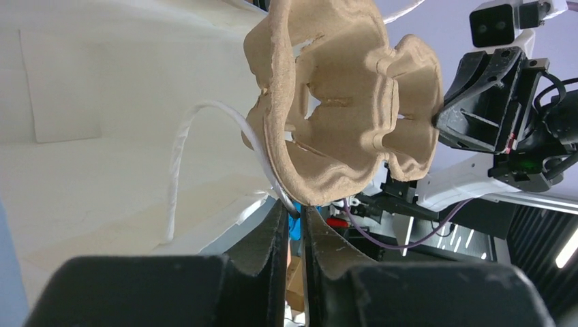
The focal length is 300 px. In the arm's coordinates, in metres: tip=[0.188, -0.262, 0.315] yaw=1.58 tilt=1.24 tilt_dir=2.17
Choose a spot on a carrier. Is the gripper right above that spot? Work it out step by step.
Carrier: pixel (341, 102)
Going straight down, the gripper lands: left of the image
Error right in the image: about 0.062 m
Error up in the image: about 0.043 m
Image right, in the arm's axes = (cos(yaw), sin(yaw)) = (cos(1.58), sin(1.58)) = (-0.009, 1.000)
Image up, in the arm's axes = (-sin(yaw), cos(yaw)) = (-1.000, -0.009)
Move = error right * image right + error up * image up = 0.062 * (-0.009, 1.000) + 0.043 * (-1.000, -0.009) = (-0.044, 0.062) m
Target = tip + move = (0.188, -0.262) + (-0.044, 0.062) = (0.144, -0.200) m
Distance to move = sqrt((-0.044)^2 + 0.062^2) = 0.076 m
Lined up (within 0.02 m)? 0.076 >= 0.02, so no
